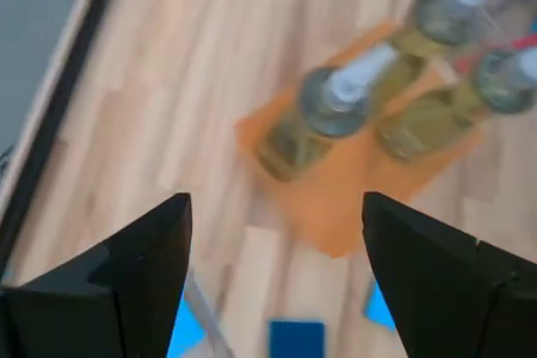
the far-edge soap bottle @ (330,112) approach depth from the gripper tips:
0.190 m.
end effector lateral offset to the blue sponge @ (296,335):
Right: 0.047 m.
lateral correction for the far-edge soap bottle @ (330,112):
Right.
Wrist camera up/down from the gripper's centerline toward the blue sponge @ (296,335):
Down.
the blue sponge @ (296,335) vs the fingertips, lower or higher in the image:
Lower.
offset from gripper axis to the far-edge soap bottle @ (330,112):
Right: 0.054 m / down: 0.022 m.
